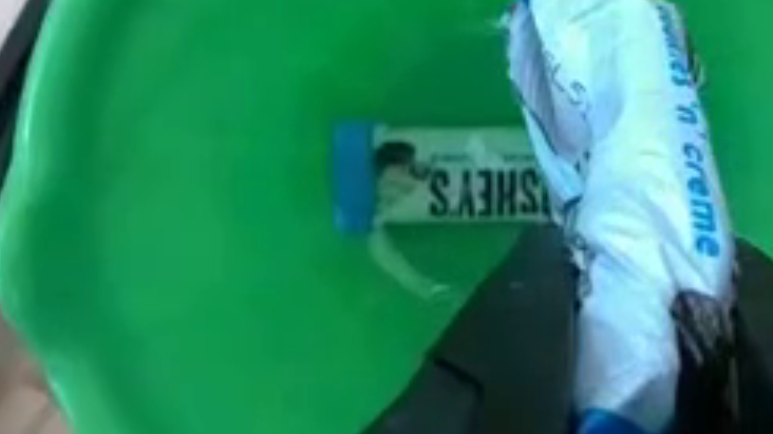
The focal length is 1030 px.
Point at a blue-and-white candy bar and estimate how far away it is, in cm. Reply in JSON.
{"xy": [622, 140], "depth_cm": 10.0}
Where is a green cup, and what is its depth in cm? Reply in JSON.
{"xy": [191, 61], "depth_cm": 21.8}
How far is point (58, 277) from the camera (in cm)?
17.8
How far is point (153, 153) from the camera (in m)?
0.209
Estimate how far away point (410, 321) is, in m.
0.292
